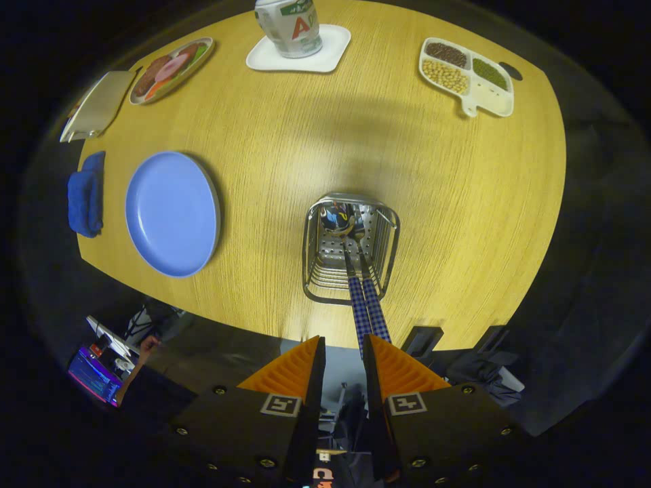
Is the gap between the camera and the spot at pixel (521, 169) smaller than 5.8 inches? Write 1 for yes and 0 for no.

0

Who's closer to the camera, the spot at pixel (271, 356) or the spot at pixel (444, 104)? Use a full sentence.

Weighing the spot at pixel (271, 356) against the spot at pixel (444, 104) for camera distance, the nearer is the spot at pixel (444, 104).

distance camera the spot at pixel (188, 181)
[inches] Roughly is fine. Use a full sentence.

Judging by eye, the spot at pixel (188, 181) is 11 inches from the camera.

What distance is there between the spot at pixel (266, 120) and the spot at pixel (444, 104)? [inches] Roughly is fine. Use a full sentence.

The spot at pixel (266, 120) and the spot at pixel (444, 104) are 9 inches apart.

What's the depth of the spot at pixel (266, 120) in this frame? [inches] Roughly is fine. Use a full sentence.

The depth at the spot at pixel (266, 120) is 10 inches.

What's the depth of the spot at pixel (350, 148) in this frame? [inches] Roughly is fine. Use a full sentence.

From where the picture was taken, the spot at pixel (350, 148) is about 10 inches away.

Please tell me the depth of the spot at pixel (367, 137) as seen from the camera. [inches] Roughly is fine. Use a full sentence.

The image puts the spot at pixel (367, 137) at a depth of 10 inches.

